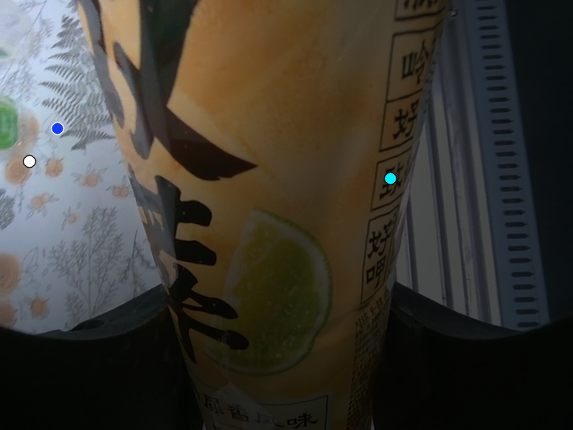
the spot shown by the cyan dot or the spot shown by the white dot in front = The spot shown by the cyan dot
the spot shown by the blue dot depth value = 36 cm
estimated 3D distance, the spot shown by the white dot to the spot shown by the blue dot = 4 cm
